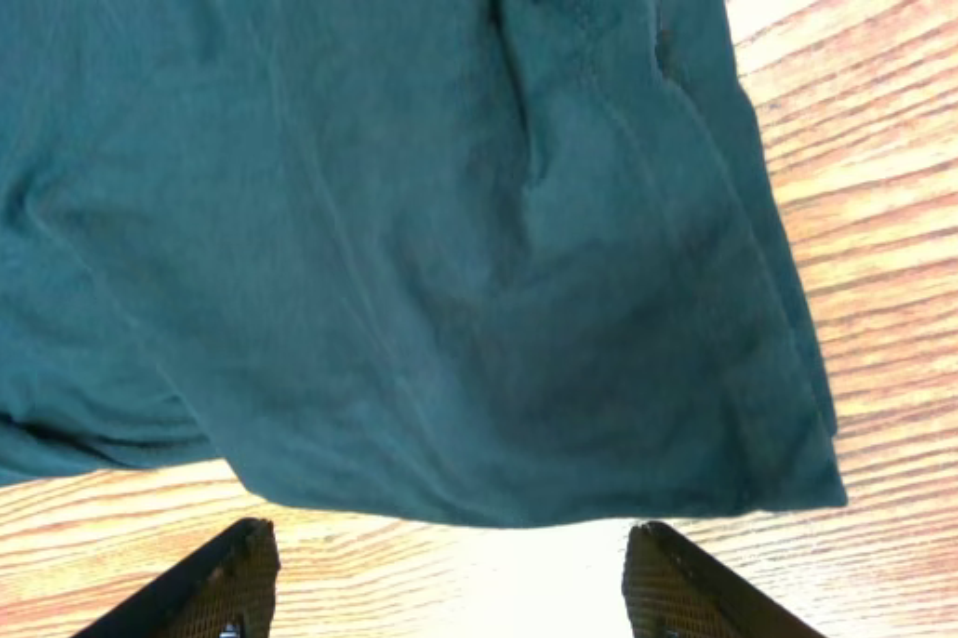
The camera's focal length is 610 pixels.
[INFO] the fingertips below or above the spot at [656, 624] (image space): above
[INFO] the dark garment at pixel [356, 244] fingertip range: 132 mm
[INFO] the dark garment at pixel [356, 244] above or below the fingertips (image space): above
